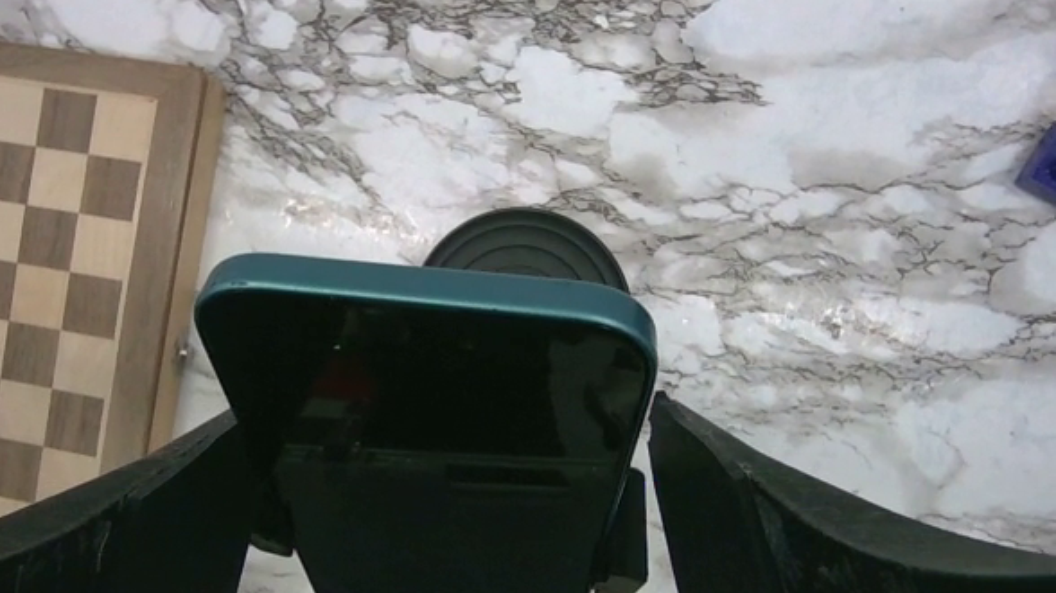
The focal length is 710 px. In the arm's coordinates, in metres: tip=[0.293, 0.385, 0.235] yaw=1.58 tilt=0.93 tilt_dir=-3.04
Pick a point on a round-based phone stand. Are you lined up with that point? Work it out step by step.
Round-based phone stand: at (519, 241)
Spot straight below the gripper: (457, 420)
Error right in the image ≈ 0.000 m
Error up in the image ≈ 0.071 m
Image right, in the arm's axes = (cos(yaw), sin(yaw)) = (cos(1.58), sin(1.58)) = (-0.009, 1.000)
Image up, in the arm's axes = (-sin(yaw), cos(yaw)) = (-1.000, -0.009)
Move = error right × image right + error up × image up = 0.000 × (-0.009, 1.000) + 0.071 × (-1.000, -0.009) = (-0.071, -0.001) m
Goal = tip + move = (0.293, 0.385) + (-0.071, -0.001) = (0.222, 0.384) m
Distance to move = √((-0.071)² + (-0.001)²) = 0.071 m
Lined up (within 0.02 m)? 0.071 ≥ 0.02, so no
